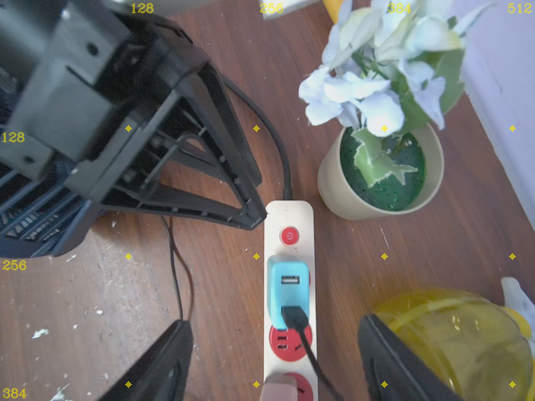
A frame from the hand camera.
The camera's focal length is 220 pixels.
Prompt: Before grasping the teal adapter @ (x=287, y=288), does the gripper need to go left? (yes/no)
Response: no

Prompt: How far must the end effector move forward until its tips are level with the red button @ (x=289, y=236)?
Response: 0.11 m along the approach axis.

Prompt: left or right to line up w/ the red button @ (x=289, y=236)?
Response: It's right for the red button @ (x=289, y=236).

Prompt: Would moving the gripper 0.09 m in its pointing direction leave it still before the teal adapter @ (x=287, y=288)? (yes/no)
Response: no

